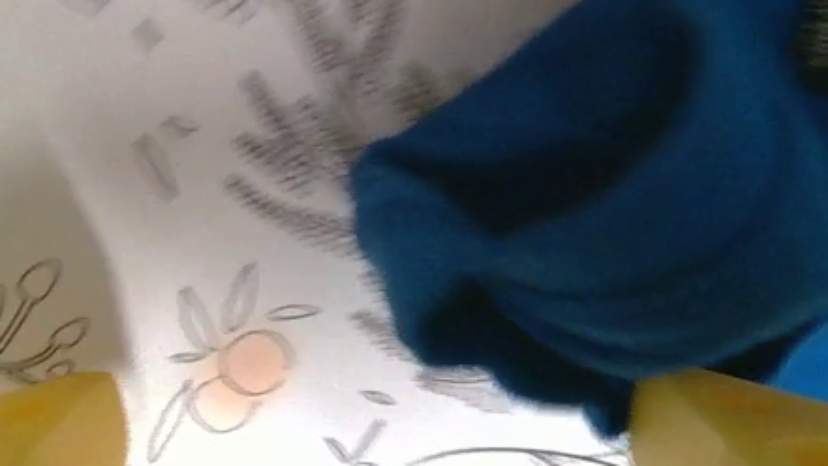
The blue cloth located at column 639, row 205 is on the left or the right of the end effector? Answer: right
